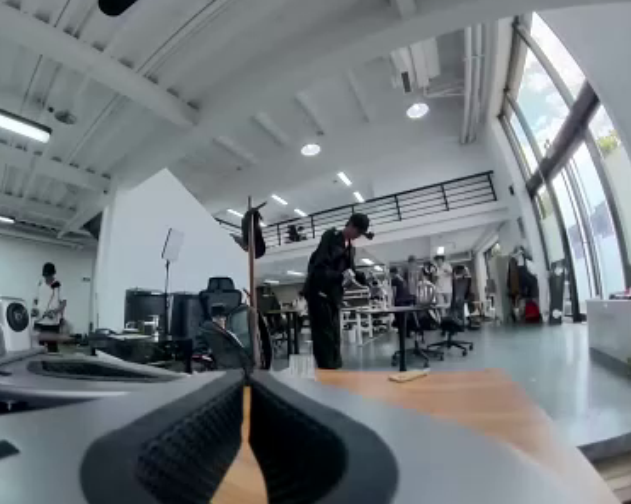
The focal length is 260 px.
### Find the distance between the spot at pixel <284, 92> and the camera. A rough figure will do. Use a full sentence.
Seen from the camera, the spot at pixel <284, 92> lies at a depth of 176 centimeters.

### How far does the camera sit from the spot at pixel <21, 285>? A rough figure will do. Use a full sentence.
The camera is separated from the spot at pixel <21, 285> by 253 centimeters.

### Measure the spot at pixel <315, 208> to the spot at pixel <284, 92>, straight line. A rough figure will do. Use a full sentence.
The Euclidean distance from the spot at pixel <315, 208> to the spot at pixel <284, 92> measures 509 centimeters.

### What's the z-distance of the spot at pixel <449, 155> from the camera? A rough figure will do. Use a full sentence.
The camera sees the spot at pixel <449, 155> at a depth of 576 centimeters.

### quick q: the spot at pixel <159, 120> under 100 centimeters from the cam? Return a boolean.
False

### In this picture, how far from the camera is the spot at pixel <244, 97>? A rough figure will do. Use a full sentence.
Looking through the camera, the spot at pixel <244, 97> is about 175 centimeters away.

